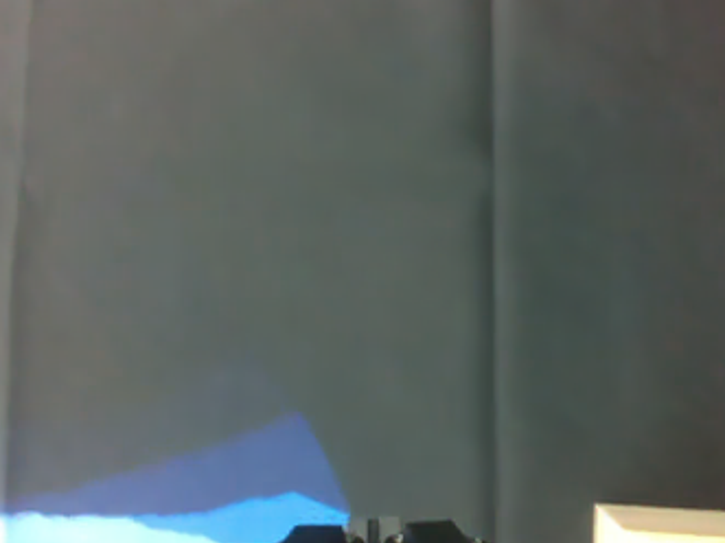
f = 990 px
1. What distance separates the spot at pixel x=95, y=463 from the camera, in cm? Format: JSON
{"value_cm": 43}
2. Camera distance of the spot at pixel x=99, y=357, in cm? Format: JSON
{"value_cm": 44}
3. Depth reading at the spot at pixel x=5, y=213, in cm? Format: JSON
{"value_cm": 44}
4. What is the true 3D distance from the spot at pixel x=539, y=467 to the spot at pixel x=524, y=169, in cm? Format: JSON
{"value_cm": 13}
